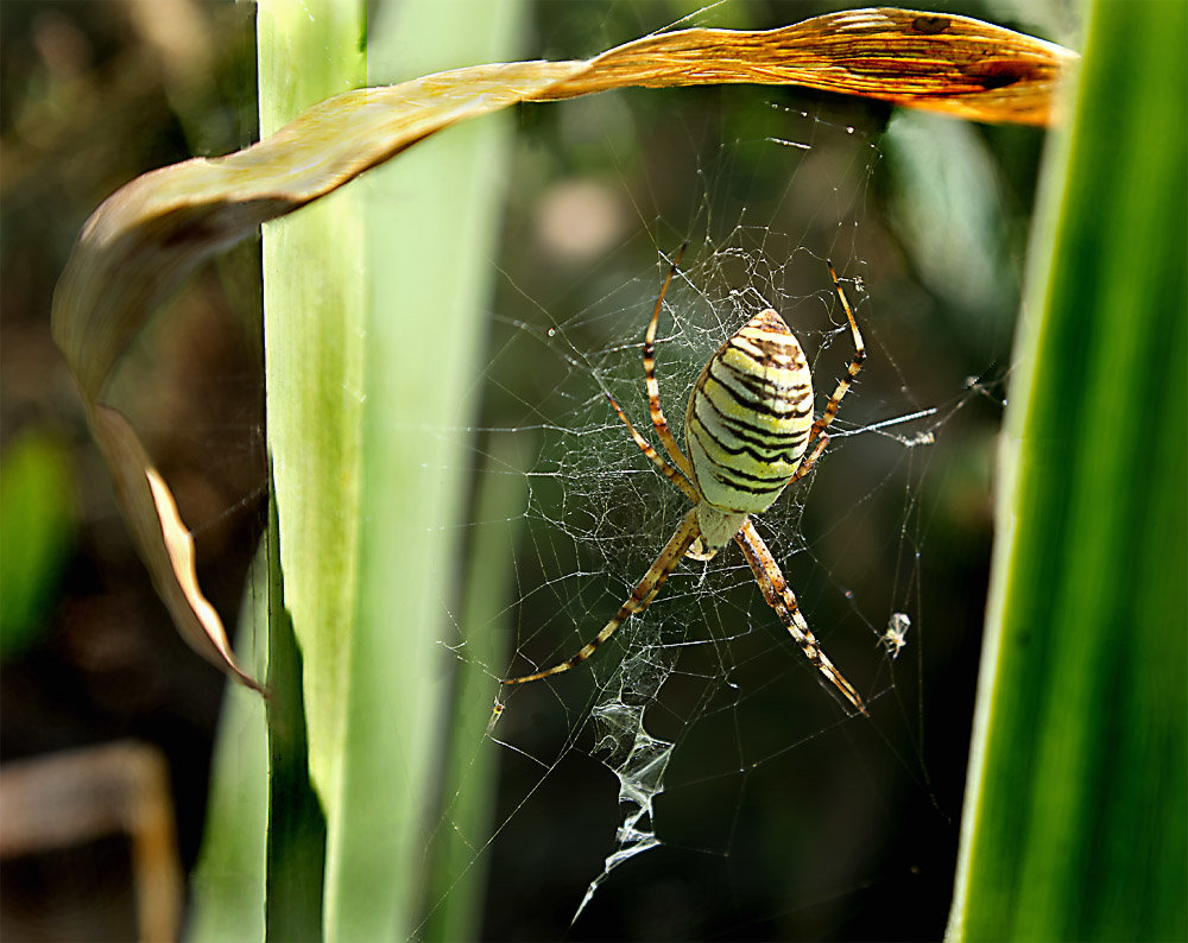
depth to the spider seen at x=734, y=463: 8.1 centimetres
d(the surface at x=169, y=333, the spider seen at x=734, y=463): 5.0 centimetres
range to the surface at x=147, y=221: 4.7 centimetres
